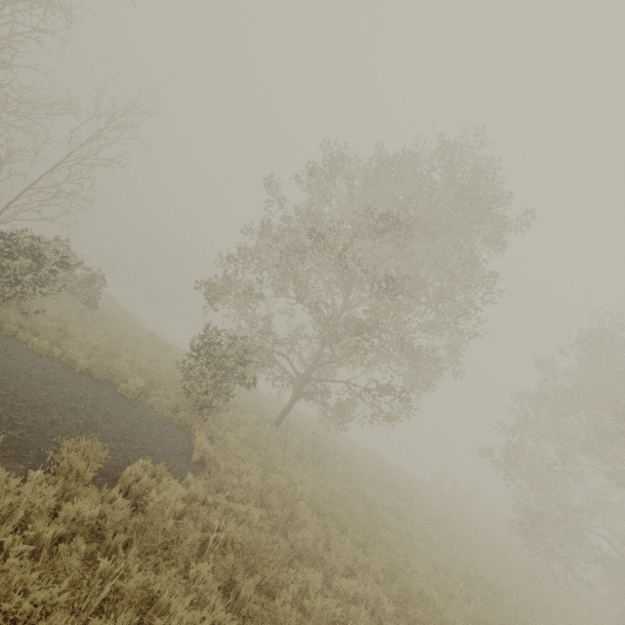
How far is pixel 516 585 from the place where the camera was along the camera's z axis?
38.3 feet

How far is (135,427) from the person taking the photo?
312 inches

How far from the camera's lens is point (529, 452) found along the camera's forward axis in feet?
55.2

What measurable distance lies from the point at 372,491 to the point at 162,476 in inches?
358

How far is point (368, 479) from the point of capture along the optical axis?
50.0 ft

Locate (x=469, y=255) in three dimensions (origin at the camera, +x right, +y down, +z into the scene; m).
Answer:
(6.79, -2.48, 13.54)

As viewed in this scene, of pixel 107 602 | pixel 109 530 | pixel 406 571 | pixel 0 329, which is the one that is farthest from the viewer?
pixel 0 329

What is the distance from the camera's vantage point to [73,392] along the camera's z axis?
7.86 metres

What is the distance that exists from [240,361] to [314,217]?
6.73 meters

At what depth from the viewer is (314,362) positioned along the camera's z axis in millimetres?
15117

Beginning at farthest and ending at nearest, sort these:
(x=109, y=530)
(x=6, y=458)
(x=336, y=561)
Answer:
1. (x=336, y=561)
2. (x=6, y=458)
3. (x=109, y=530)

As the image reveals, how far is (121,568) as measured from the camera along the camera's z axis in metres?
3.74

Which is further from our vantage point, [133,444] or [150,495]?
[133,444]

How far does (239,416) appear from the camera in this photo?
1337 centimetres

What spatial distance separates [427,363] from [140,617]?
14.2 meters

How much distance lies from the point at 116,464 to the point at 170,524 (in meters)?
2.29

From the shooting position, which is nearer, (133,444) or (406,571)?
(133,444)

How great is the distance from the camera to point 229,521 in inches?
221

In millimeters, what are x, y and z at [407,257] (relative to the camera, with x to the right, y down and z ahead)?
(3654, -2117, 11992)

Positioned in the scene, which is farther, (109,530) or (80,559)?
(109,530)

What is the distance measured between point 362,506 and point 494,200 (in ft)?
44.1

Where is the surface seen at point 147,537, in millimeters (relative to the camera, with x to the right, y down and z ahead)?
(-2141, 2929, 4066)
